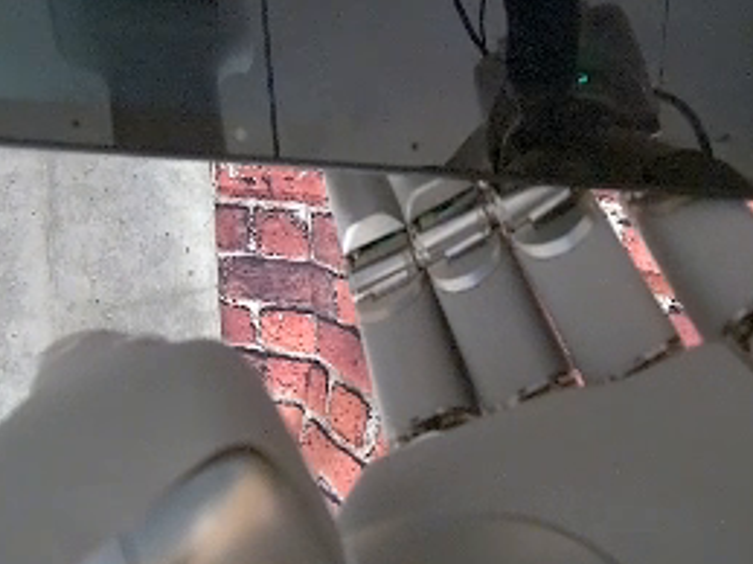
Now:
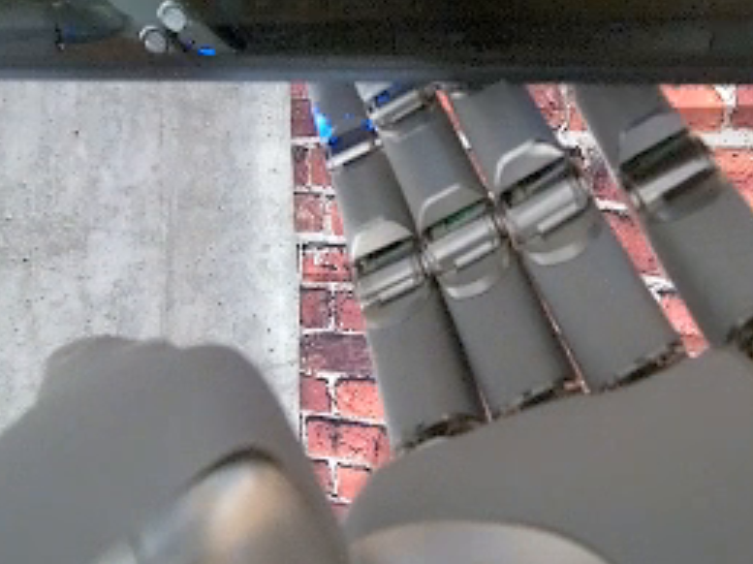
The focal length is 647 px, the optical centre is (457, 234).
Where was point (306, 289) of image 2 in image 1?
[222, 205]
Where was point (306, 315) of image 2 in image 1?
[223, 236]
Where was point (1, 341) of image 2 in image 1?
out of view
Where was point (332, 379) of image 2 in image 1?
[256, 308]
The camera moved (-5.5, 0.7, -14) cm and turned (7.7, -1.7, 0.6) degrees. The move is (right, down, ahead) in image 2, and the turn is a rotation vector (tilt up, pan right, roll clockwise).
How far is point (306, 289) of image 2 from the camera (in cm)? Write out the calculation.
In image 1: (222, 205)
Lens distortion: small
Corrected for the turn = (222, 205) rotated by (-7.7, 1.7, -0.6) degrees = (243, 294)
Parallax in x = 243 - 306 = -63 px
Pixels from centre = 243 - 457 = -214 px
Depth = (focal length * move right - pixels from centre * move ahead) / parallax = (647 * (-5.5) - (-214) * (-14)) / (-63) = (-3558.5 - 2996) / (-63) = -6554.5 / (-63) = 104.0 cm
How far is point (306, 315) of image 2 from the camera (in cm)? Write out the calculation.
In image 1: (223, 236)
Lens distortion: small
Corrected for the turn = (223, 236) rotated by (-7.7, 1.7, -0.6) degrees = (243, 325)
Parallax in x = 243 - 306 = -63 px
Pixels from centre = 243 - 457 = -214 px
Depth = (focal length * move right - pixels from centre * move ahead) / parallax = (647 * (-5.5) - (-214) * (-14)) / (-63) = (-3558.5 - 2996) / (-63) = -6554.5 / (-63) = 104.0 cm
